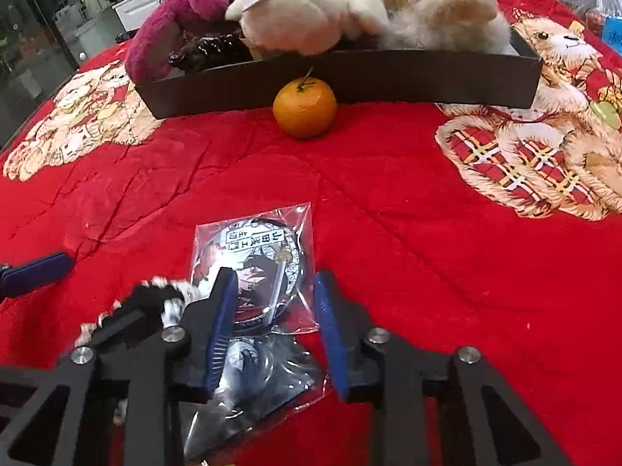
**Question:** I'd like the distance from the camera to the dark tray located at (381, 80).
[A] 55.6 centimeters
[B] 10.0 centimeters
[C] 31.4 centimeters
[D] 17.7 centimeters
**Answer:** D

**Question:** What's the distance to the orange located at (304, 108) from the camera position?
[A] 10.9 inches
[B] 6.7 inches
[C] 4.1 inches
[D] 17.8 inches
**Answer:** B

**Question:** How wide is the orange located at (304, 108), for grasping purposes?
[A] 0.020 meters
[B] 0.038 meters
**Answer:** B

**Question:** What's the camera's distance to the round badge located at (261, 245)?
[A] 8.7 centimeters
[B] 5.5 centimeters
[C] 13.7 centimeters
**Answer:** C

